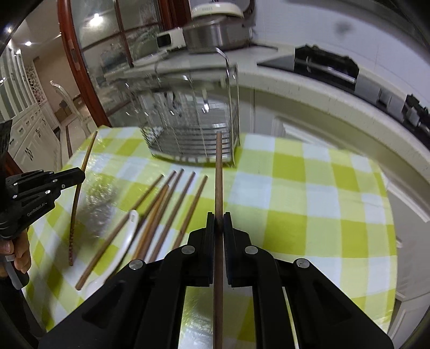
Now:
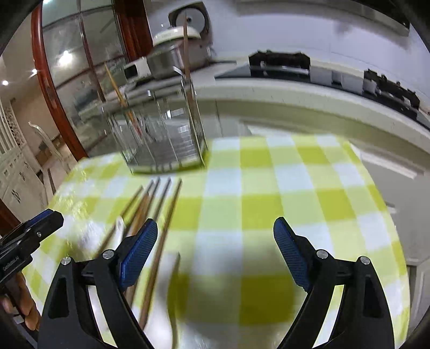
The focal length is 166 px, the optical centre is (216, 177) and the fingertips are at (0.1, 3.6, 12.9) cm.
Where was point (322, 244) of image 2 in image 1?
[333, 278]
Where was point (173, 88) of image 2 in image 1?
[213, 74]
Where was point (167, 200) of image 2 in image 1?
[188, 197]
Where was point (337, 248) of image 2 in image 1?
[343, 284]
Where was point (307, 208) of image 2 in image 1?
[328, 238]
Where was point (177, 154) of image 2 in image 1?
[207, 148]
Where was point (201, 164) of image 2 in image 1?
[231, 163]
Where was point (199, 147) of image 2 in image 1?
[232, 145]
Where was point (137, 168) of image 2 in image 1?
[159, 153]
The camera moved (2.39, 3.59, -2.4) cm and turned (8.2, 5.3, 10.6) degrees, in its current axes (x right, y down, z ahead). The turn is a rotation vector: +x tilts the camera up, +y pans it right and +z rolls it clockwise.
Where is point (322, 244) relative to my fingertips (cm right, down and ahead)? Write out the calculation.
Same point in image 1: (333, 278)
Lens distortion: too large to triangulate
Depth: about 15.9 cm
Right of the camera: about 12.9 cm
Down from the camera: about 8.1 cm
From the fingertips = (right, down, depth) - fingertips = (12.9, 8.1, 15.9) - (0.1, 3.6, 12.9) = (12.8, 4.5, 3.0) cm
Would closing now pinch that exact spot? no
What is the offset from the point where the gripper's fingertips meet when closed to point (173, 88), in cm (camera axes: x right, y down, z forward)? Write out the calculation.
Same point in image 1: (213, 74)
Lens distortion: too large to triangulate
Depth: about 19.4 cm
Right of the camera: about -5.7 cm
Down from the camera: about -11.9 cm
From the fingertips = (right, down, depth) - fingertips = (-5.7, -11.9, 19.4) - (0.1, 3.6, 12.9) = (-5.8, -15.5, 6.5) cm
Would closing now pinch that exact spot? no
